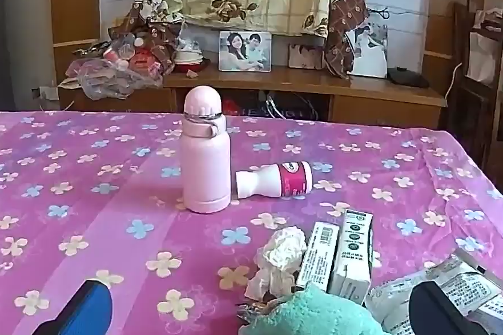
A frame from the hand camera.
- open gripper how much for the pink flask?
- 65 mm
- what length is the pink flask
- 170 mm
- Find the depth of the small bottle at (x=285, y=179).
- 500 mm
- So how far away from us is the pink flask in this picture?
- 435 mm
